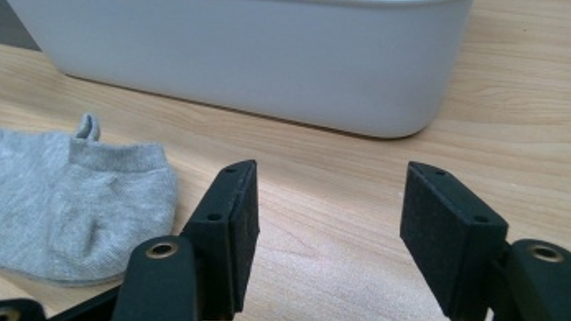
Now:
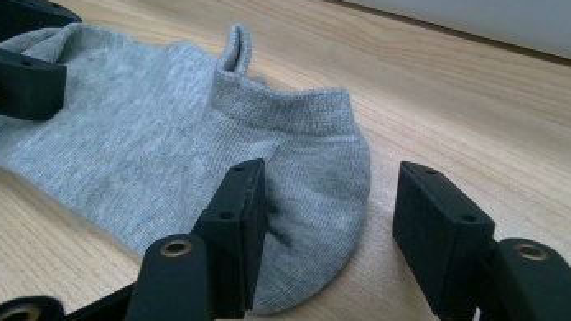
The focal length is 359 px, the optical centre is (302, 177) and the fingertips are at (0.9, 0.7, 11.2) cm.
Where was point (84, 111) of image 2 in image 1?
out of view
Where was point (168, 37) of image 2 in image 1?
[46, 129]
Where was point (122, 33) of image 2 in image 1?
[3, 129]
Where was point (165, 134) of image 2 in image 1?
[41, 191]
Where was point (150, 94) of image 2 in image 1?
[31, 169]
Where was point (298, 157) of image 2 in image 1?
[130, 185]
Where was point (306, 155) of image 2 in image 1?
[135, 184]
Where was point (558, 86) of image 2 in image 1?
[303, 140]
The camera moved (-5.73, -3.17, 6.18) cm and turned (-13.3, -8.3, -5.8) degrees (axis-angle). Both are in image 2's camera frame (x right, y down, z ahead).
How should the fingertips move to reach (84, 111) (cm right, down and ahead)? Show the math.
Same point in image 1: out of view, so can't triangulate
Depth by eye ≈ 13.7 cm
Right of the camera = (x - centre x) · depth / focal length = (84 - 302) · 13.7 / 359 = -8.3 cm
Down from the camera = (y - centre y) · depth / focal length = (111 - 177) · 13.7 / 359 = -2.5 cm
From the fingertips = (right, down, depth) - fingertips = (-8.3, -2.5, 13.7) - (0.9, 0.7, 11.2) = (-9.2, -3.2, 2.5) cm
Between the fingers? no
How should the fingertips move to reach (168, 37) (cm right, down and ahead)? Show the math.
Same point in image 1: (46, 129)
Lens distortion: small
Without the rotation = (46, 129) rotated by (13.3, 8.3, 5.8) degrees = (114, 25)
Shift in x = 114 - 168 = -54 px
Pixels from centre = 114 - 302 = -188 px
Depth = (focal length · move right - pixels from centre · move ahead) / shift = (359 · (-5.73) - (-188) · 6.18) / (-54) = (-2057.07 - (-1161.84)) / (-54) = -895.23 / (-54) = 16.6 cm
Right of the camera = (x - centre x) · depth / focal length = (168 - 302) · 16.6 / 359 = -6.2 cm
Down from the camera = (y - centre y) · depth / focal length = (37 - 177) · 16.6 / 359 = -6.5 cm
From the fingertips = (right, down, depth) - fingertips = (-6.2, -6.5, 16.6) - (0.9, 0.7, 11.2) = (-7.1, -7.2, 5.4) cm
Between the fingers? no
